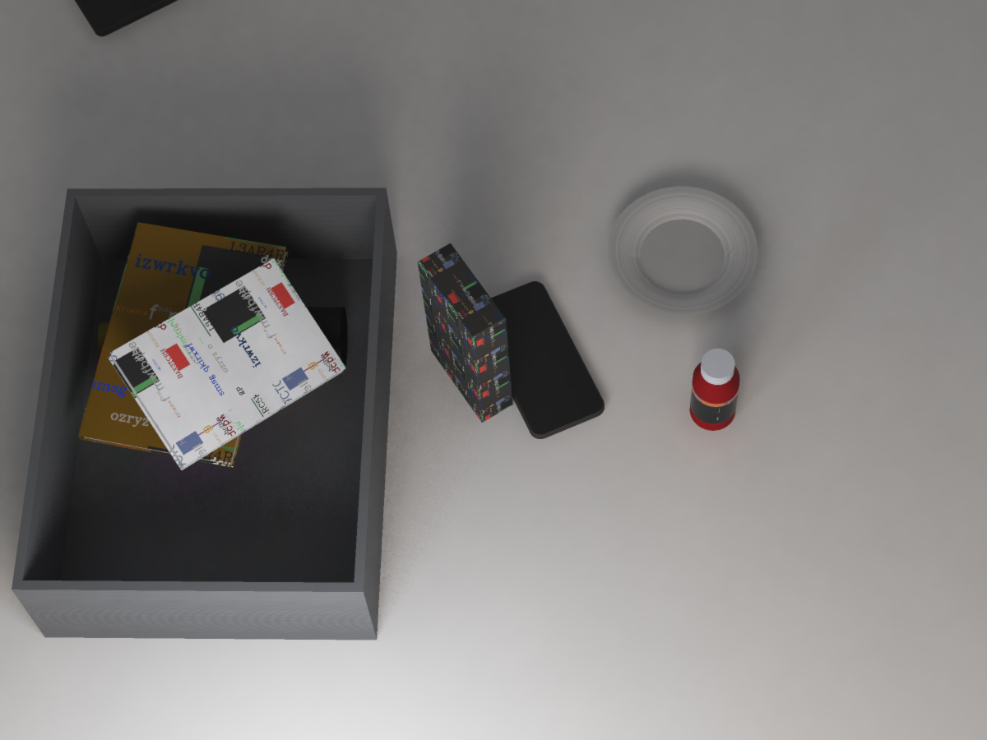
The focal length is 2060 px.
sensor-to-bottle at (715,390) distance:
1.9 m
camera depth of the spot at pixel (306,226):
2.0 m
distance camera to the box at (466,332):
1.8 m
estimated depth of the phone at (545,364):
1.9 m
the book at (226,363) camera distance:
1.8 m
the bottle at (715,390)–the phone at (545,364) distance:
0.2 m
